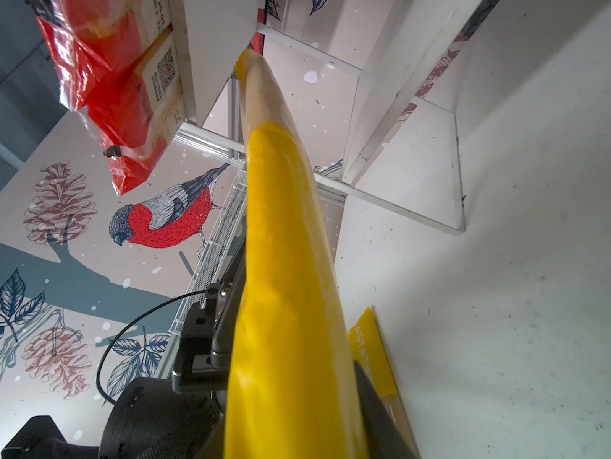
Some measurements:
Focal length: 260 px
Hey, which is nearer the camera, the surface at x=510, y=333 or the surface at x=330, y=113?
surface at x=510, y=333

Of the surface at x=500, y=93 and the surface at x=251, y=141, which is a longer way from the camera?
surface at x=500, y=93

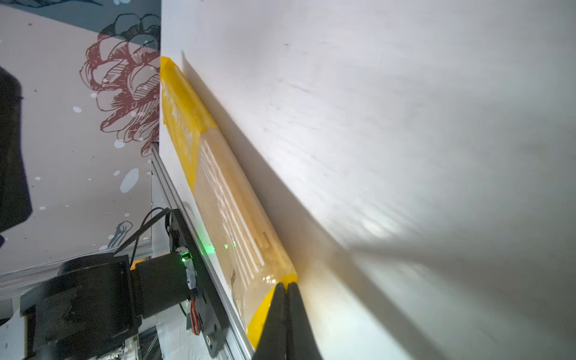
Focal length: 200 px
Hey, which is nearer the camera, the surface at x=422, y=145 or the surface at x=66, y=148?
surface at x=422, y=145

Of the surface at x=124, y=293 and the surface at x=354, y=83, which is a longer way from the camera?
surface at x=124, y=293

